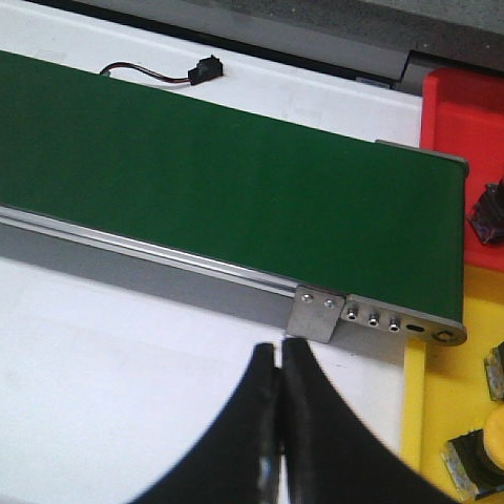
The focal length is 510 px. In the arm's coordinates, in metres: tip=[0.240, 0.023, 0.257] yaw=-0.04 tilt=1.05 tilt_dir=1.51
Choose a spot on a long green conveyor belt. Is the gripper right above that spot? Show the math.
Long green conveyor belt: pixel (186, 189)
Spot straight below the gripper: below the image
Error right in the image ~ -0.063 m
Error up in the image ~ 0.222 m
Image right, in the arm's axes = (cos(yaw), sin(yaw)) = (cos(-0.04), sin(-0.04)) = (0.999, -0.040)
Image up, in the arm's axes = (-sin(yaw), cos(yaw)) = (0.040, 0.999)
Move = error right * image right + error up * image up = -0.063 * (0.999, -0.040) + 0.222 * (0.040, 0.999) = (-0.054, 0.224) m
New position = tip + move = (0.240, 0.023) + (-0.054, 0.224) = (0.186, 0.247) m
Distance to move = sqrt((-0.054)**2 + 0.224**2) = 0.230 m
Lined up (within 0.02 m)? 0.230 >= 0.02, so no
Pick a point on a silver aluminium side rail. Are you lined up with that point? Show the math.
Silver aluminium side rail: pixel (112, 246)
Spot straight below the gripper: below the image
Error right in the image ~ -0.110 m
Error up in the image ~ 0.177 m
Image right, in the arm's axes = (cos(yaw), sin(yaw)) = (cos(-0.04), sin(-0.04)) = (0.999, -0.040)
Image up, in the arm's axes = (-sin(yaw), cos(yaw)) = (0.040, 0.999)
Move = error right * image right + error up * image up = -0.110 * (0.999, -0.040) + 0.177 * (0.040, 0.999) = (-0.103, 0.181) m
New position = tip + move = (0.240, 0.023) + (-0.103, 0.181) = (0.137, 0.204) m
Distance to move = sqrt((-0.103)**2 + 0.181**2) = 0.208 m
Lined up (within 0.02 m)? 0.208 >= 0.02, so no
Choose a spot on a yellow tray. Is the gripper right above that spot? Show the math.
Yellow tray: pixel (442, 411)
Spot straight below the gripper: below the image
Error right in the image ~ 0.122 m
Error up in the image ~ 0.089 m
Image right, in the arm's axes = (cos(yaw), sin(yaw)) = (cos(-0.04), sin(-0.04)) = (0.999, -0.040)
Image up, in the arm's axes = (-sin(yaw), cos(yaw)) = (0.040, 0.999)
Move = error right * image right + error up * image up = 0.122 * (0.999, -0.040) + 0.089 * (0.040, 0.999) = (0.125, 0.084) m
New position = tip + move = (0.240, 0.023) + (0.125, 0.084) = (0.365, 0.107) m
Distance to move = sqrt(0.125**2 + 0.084**2) = 0.151 m
Lined up (within 0.02 m)? 0.151 >= 0.02, so no
